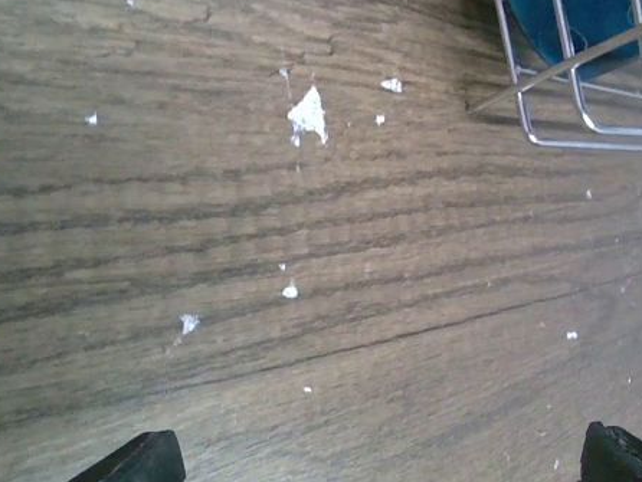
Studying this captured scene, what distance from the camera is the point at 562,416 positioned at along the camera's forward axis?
0.248 m

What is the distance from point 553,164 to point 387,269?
12.7 centimetres

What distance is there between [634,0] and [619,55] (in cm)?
5.7

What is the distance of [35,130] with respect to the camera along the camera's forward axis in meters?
0.140

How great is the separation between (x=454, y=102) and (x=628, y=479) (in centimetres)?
18.5

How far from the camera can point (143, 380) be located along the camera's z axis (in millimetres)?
146

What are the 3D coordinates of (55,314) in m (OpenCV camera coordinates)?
(-0.061, 0.017, 0.137)

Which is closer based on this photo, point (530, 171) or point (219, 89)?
point (219, 89)

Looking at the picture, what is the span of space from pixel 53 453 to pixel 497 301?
0.555ft

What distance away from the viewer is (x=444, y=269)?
215mm

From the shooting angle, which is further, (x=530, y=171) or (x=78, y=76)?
(x=530, y=171)

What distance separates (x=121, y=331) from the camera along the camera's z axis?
14.4 cm

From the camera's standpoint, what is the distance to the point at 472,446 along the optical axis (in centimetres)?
21.1

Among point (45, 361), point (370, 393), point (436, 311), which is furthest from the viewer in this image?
point (436, 311)

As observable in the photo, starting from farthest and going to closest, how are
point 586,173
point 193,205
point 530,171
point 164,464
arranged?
point 586,173 > point 530,171 > point 193,205 > point 164,464

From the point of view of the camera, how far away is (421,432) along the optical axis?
197mm

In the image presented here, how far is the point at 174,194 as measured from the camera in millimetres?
157

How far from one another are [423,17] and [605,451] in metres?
0.192

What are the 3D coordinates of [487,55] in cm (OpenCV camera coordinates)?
(7.5, -8.4, 25.1)

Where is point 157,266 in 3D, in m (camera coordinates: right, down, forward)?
(-0.042, 0.007, 0.152)

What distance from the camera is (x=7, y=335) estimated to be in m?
0.131

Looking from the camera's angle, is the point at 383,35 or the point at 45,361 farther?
the point at 383,35
